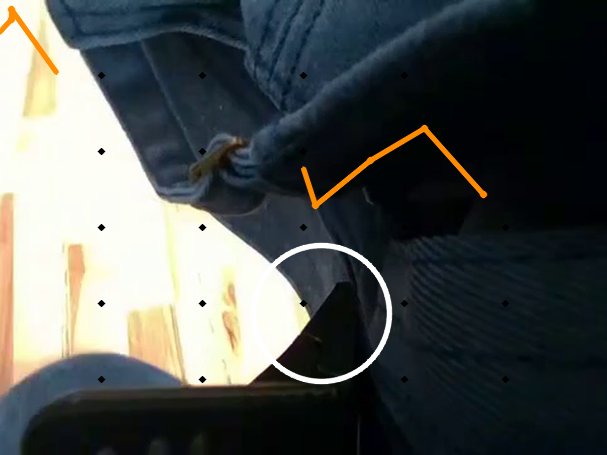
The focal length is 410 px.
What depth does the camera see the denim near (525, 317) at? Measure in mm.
approx. 48mm
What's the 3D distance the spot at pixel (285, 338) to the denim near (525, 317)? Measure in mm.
approx. 289mm
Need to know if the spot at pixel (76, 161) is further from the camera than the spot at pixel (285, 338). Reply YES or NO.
YES
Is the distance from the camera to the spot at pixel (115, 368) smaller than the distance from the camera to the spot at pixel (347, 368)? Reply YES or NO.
NO
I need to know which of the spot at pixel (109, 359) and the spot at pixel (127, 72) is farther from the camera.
the spot at pixel (109, 359)
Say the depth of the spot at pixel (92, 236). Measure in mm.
approx. 354mm
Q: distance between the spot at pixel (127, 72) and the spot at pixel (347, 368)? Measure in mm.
approx. 114mm
